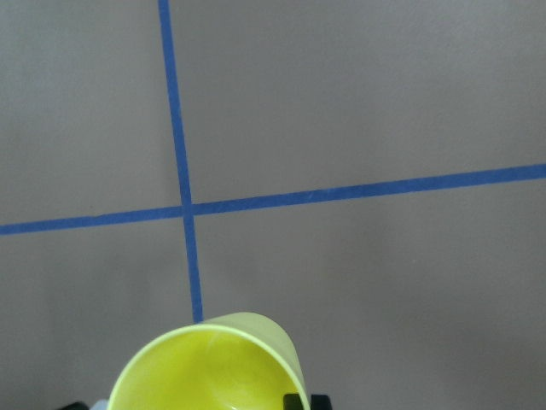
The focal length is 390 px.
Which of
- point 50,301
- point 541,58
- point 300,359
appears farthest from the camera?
point 50,301

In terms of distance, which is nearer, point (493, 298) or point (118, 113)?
point (493, 298)

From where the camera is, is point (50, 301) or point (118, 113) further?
point (50, 301)

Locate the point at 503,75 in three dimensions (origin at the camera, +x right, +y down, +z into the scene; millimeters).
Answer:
(163, -91, 278)

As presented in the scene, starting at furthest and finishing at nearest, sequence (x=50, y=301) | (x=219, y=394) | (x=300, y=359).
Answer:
(x=50, y=301) → (x=300, y=359) → (x=219, y=394)

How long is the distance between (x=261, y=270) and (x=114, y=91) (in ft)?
0.691

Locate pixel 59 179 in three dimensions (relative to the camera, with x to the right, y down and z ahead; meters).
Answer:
(-0.207, -0.023, 0.380)

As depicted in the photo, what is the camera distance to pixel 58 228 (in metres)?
0.382

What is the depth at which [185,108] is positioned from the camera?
343 millimetres

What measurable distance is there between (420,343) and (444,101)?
18.3 cm

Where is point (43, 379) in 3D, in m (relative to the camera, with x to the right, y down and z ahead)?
(-0.232, 0.177, 0.394)

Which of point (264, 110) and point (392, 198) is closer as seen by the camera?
point (392, 198)

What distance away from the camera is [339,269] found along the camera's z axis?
31.3 centimetres

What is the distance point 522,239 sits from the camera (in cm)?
27.9

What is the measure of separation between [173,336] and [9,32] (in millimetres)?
381

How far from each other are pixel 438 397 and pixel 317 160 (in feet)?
0.665

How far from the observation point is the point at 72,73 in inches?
14.63

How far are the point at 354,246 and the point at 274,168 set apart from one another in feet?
0.295

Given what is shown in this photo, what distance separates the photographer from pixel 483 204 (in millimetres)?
284

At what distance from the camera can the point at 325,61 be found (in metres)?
0.310

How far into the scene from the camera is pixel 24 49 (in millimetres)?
386

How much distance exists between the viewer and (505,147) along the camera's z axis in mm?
279

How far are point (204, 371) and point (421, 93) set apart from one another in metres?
0.241
